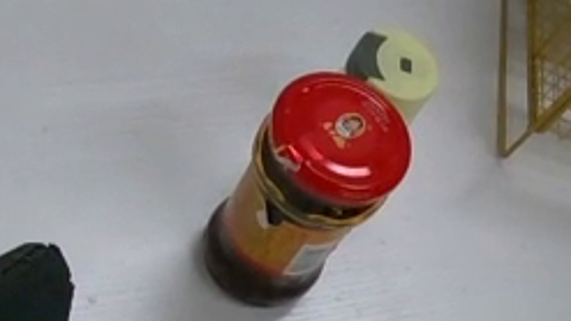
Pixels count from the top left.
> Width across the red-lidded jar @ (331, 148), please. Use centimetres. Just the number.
5.3
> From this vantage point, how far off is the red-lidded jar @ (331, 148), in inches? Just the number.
15.2
